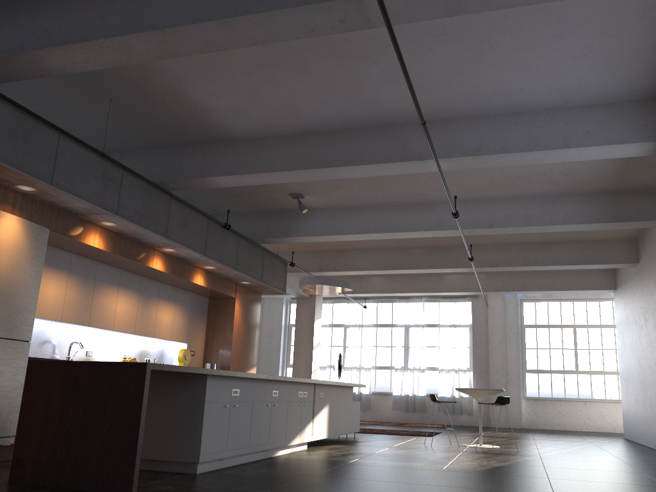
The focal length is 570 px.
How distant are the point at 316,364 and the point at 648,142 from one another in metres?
11.3

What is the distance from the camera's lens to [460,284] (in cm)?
1487

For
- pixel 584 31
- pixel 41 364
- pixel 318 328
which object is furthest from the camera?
pixel 318 328

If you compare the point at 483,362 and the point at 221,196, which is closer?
the point at 221,196

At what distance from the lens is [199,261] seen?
883cm

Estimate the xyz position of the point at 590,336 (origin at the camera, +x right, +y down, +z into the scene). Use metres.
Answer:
(6.94, 2.28, 16.52)

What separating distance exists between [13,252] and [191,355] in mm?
4589

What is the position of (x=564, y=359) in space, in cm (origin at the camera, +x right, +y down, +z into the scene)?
(619, 296, 1657)

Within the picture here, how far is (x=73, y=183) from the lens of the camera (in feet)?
19.8

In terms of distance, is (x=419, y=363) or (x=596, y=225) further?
(x=419, y=363)

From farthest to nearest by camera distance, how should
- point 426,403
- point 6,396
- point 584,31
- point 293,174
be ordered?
point 426,403 > point 293,174 > point 6,396 > point 584,31

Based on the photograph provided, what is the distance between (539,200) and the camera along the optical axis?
907cm

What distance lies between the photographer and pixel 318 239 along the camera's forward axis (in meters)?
10.2

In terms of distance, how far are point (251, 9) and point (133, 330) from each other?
5788mm

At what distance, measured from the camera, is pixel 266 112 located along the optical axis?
6677mm

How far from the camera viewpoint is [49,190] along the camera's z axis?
19.2 ft

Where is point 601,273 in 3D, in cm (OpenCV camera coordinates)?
(615, 38, 1397)

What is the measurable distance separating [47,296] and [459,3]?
19.1ft

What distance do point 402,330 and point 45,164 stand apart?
13350 millimetres

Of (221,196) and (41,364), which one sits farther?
(221,196)

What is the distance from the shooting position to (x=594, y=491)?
16.9ft

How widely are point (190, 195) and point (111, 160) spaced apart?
3.18 meters

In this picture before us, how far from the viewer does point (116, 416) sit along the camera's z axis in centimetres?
434
